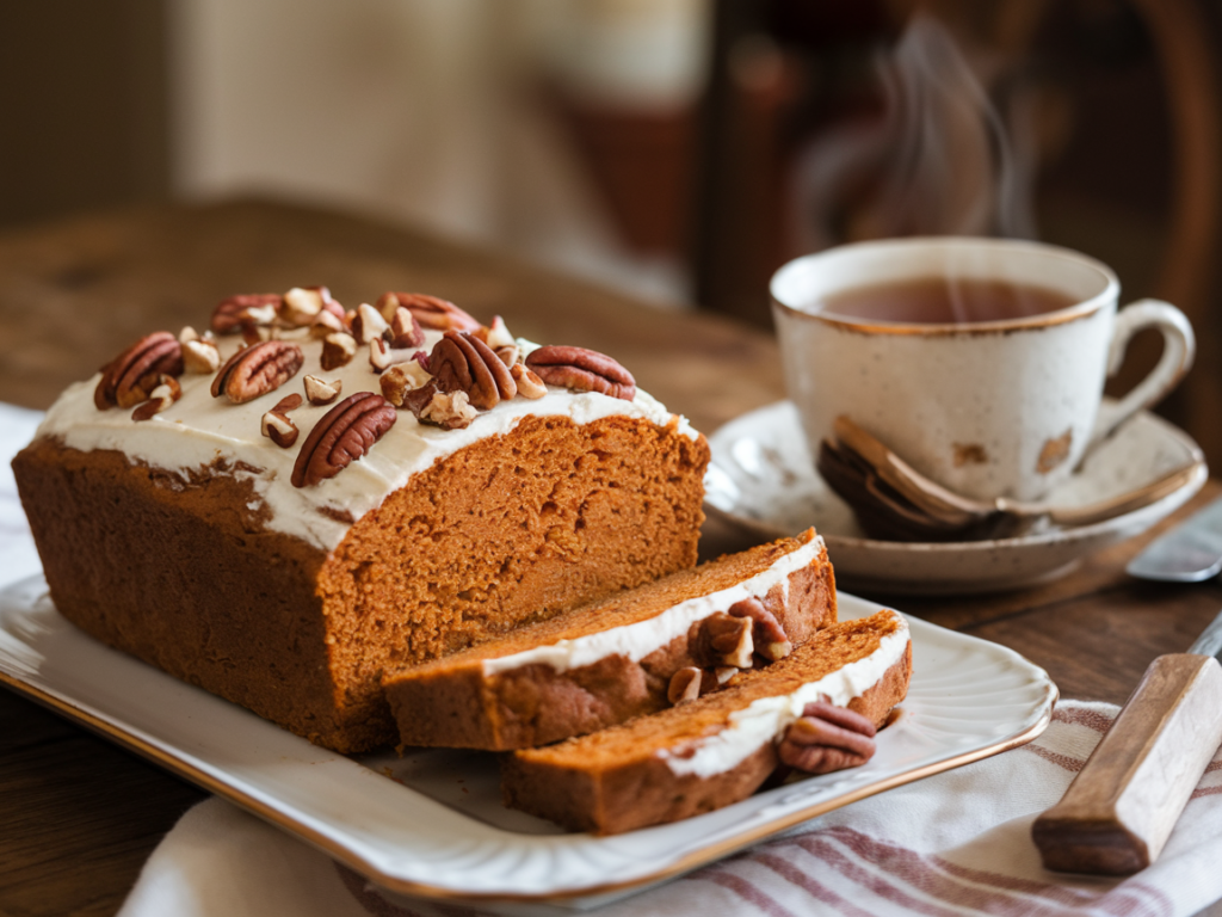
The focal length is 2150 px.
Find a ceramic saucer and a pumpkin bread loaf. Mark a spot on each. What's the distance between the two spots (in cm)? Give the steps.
Ceramic saucer: pixel (801, 500), depth ≈ 63.8 cm
Pumpkin bread loaf: pixel (346, 498), depth ≈ 48.9 cm
Gap in the image plane ≈ 11.6 cm
Depth gap = 63.8 - 48.9 = 14.9 cm
Straight-line distance = √(gap in the image plane² + depth gap²) = √(11.6² + 14.9²) = 18.9 cm
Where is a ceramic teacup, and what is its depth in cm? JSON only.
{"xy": [969, 362], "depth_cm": 59.1}
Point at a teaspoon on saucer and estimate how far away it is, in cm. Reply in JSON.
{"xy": [944, 508], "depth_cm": 59.8}
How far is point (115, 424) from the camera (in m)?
0.541
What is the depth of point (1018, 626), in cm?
56.7
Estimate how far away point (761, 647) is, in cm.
50.2
